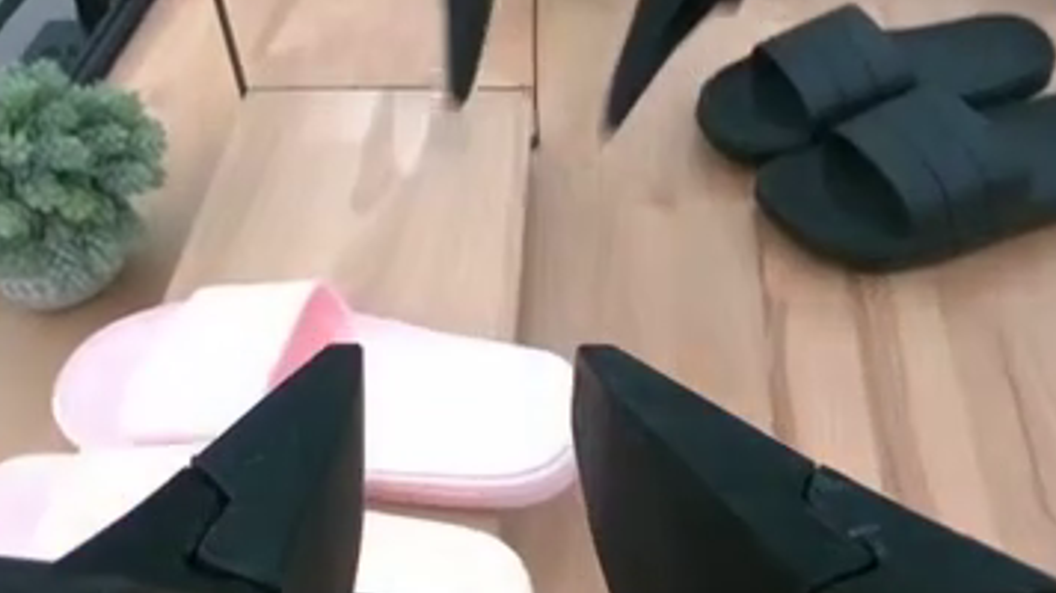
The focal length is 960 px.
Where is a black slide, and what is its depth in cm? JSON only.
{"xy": [835, 66], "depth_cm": 59.2}
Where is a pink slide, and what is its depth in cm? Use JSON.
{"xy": [161, 381], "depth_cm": 43.4}
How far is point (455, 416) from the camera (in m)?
0.430
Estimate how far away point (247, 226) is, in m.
0.576
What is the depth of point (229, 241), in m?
0.568
